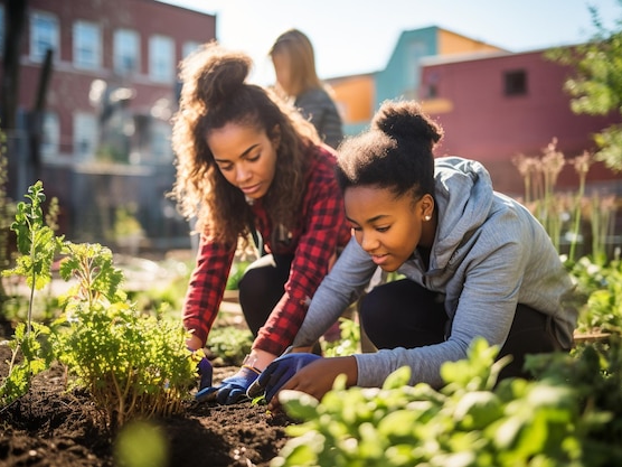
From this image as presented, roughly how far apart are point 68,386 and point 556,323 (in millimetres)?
1594

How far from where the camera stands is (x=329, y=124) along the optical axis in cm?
405

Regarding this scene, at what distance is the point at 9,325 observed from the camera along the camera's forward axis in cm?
377

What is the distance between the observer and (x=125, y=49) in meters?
24.7

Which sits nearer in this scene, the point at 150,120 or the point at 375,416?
the point at 375,416

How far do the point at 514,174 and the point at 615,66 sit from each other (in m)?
13.2

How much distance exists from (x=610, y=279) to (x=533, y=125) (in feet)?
49.6

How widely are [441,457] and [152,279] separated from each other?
5.99 meters

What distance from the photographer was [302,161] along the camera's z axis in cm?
292

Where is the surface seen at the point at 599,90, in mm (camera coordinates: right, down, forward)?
(2010, -999, 4932)

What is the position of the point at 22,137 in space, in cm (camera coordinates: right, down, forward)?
(-393, -131, 961)

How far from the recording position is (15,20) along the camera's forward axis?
1337cm

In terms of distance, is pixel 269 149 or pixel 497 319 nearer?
pixel 497 319

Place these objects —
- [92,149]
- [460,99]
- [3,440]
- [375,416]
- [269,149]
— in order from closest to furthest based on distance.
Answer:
[375,416], [3,440], [269,149], [460,99], [92,149]

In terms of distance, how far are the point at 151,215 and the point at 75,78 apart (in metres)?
8.38

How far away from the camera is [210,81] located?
9.10ft

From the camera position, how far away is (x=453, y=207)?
84.8 inches

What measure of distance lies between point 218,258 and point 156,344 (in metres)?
1.10

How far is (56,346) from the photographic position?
6.13 ft

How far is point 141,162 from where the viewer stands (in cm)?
2137

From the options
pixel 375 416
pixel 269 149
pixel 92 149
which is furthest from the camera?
pixel 92 149

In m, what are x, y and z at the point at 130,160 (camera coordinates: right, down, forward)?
(-5.56, -2.24, 21.68)

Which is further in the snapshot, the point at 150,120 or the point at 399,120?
the point at 150,120
